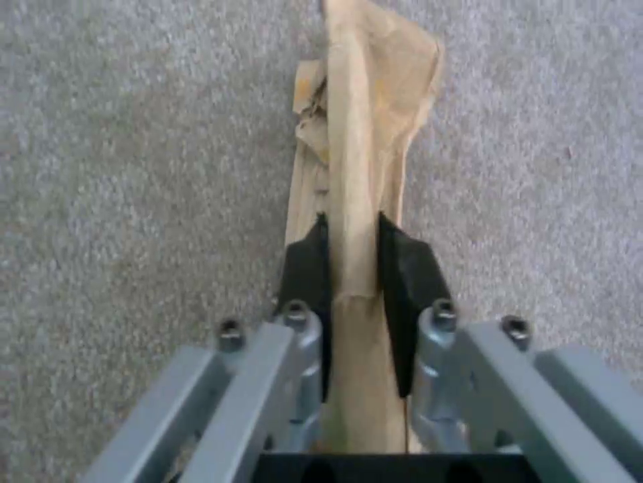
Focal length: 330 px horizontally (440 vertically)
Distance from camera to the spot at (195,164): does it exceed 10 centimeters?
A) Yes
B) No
A)
